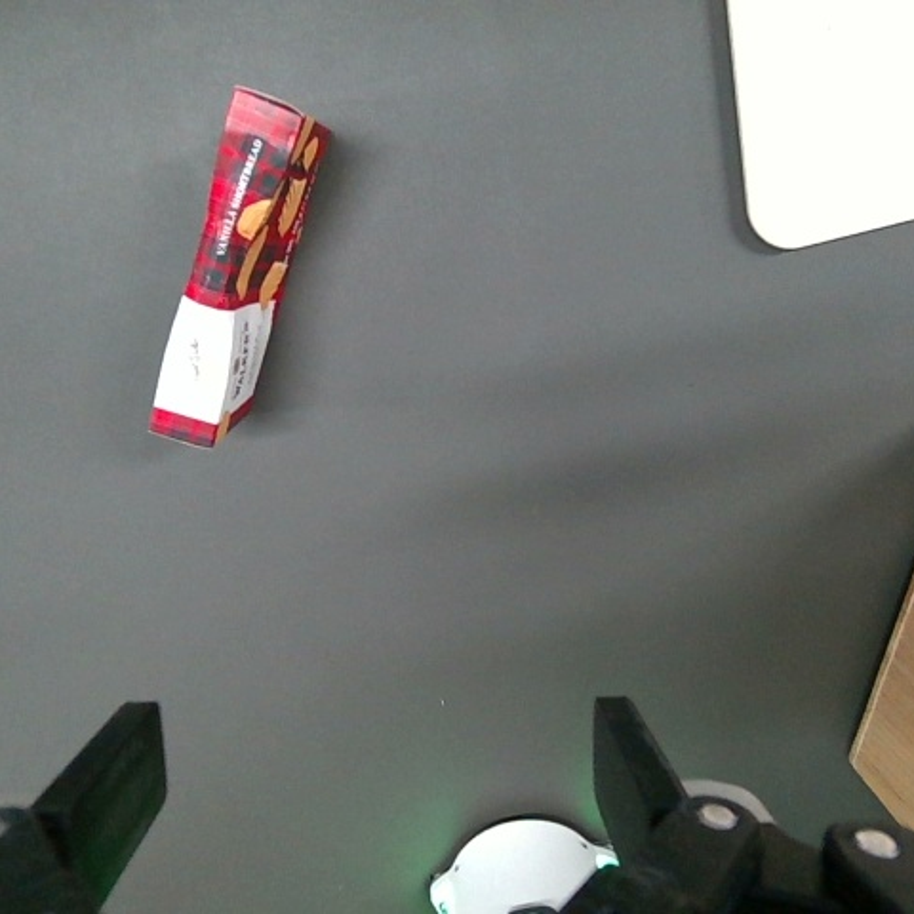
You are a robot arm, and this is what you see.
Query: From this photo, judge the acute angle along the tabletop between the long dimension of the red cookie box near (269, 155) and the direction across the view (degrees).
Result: 70 deg
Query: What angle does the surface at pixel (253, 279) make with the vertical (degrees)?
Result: 13 deg
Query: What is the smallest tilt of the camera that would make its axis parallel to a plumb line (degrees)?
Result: 19 deg
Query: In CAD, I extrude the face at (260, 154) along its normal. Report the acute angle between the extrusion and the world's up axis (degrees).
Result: 19 deg
